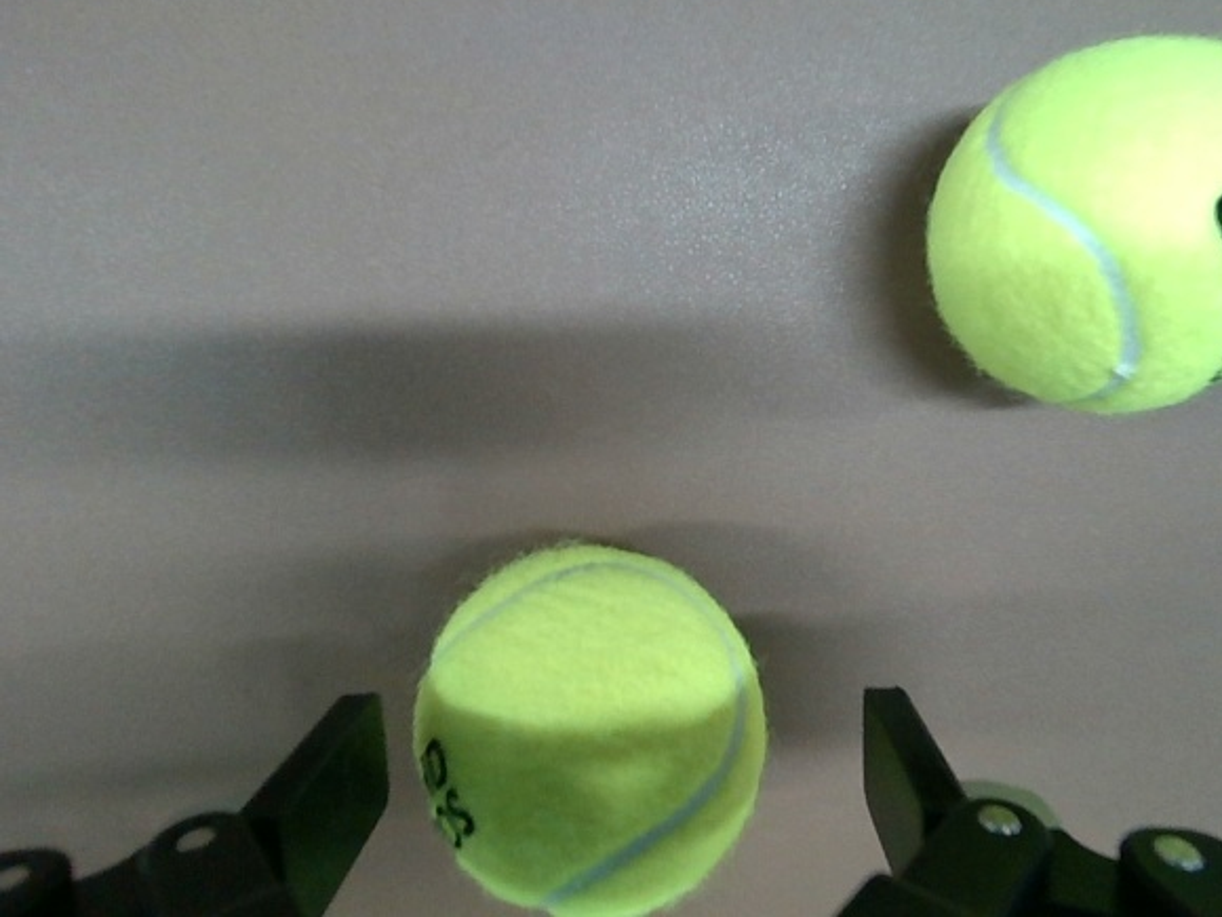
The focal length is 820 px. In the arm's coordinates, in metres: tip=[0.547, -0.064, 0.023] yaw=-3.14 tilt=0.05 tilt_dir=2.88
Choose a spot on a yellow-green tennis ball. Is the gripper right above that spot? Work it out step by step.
Yellow-green tennis ball: pixel (1134, 222)
Spot straight below the gripper: (625, 711)
Error right in the picture ≈ 0.080 m
Error up in the picture ≈ 0.093 m
Picture right, in the arm's axes = (cos(yaw), sin(yaw)) = (cos(-3.14), sin(-3.14)) = (-1.000, -0.002)
Picture up, in the arm's axes = (-sin(yaw), cos(yaw)) = (0.002, -1.000)
Move = error right × picture right + error up × picture up = 0.080 × (-1.000, -0.002) + 0.093 × (0.002, -1.000) = (-0.080, -0.093) m
New position = tip + move = (0.547, -0.064) + (-0.080, -0.093) = (0.467, -0.157) m
Distance to move = √((-0.080)² + (-0.093)²) = 0.123 m
Lined up (within 0.02 m)? 0.123 ≥ 0.02, so no
